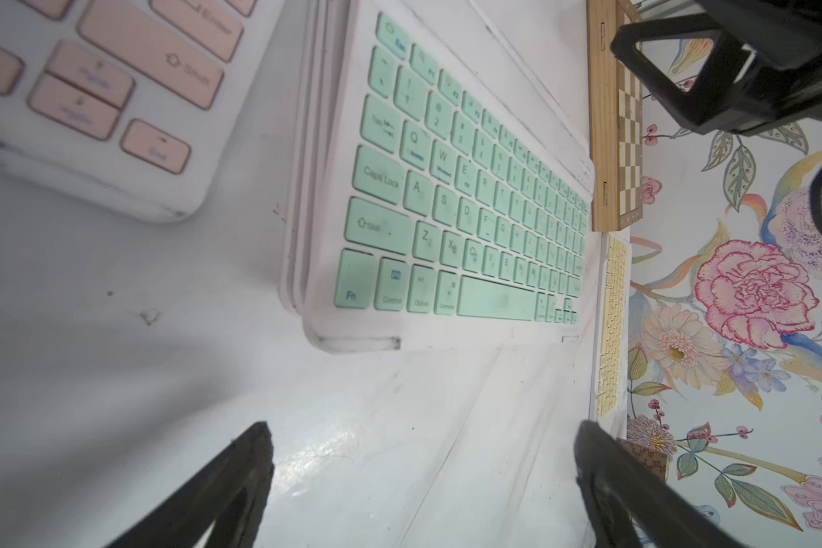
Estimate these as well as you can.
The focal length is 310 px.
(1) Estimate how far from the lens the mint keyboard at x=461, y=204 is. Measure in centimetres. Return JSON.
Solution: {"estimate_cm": 14.6}
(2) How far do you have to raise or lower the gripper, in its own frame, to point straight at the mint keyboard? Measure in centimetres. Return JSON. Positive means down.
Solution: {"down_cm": -4.6}
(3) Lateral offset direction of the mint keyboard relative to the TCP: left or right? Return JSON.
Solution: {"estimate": "right"}
